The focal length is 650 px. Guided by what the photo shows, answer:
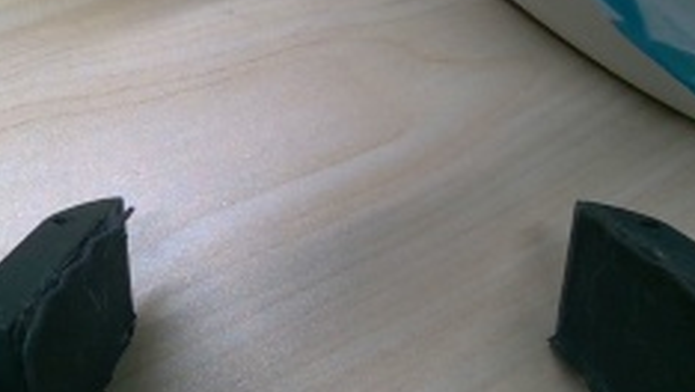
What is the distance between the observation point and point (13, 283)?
0.07m

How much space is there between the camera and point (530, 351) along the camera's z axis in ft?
0.36

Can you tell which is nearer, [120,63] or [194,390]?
[194,390]

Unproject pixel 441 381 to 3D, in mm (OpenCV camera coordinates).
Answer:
(15, 30, 106)

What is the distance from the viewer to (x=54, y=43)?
135 mm

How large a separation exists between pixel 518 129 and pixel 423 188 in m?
0.03

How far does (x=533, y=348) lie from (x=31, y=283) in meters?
0.08

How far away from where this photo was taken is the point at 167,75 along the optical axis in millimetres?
133

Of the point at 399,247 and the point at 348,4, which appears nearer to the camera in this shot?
the point at 399,247

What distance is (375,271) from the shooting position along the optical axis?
0.11 m

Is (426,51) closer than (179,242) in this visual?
No

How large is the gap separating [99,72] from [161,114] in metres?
0.02

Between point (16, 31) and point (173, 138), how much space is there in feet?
0.15

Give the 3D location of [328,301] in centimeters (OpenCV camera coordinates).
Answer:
(-0.4, 1.8, 11.1)

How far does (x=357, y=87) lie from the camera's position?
0.446 feet

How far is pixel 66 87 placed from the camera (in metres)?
0.13

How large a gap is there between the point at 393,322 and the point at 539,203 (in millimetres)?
37

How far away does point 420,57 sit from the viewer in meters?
0.14

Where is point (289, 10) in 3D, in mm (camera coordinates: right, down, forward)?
(-13, -42, 146)

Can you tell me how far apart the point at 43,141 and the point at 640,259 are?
0.346 feet

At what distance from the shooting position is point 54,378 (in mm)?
67
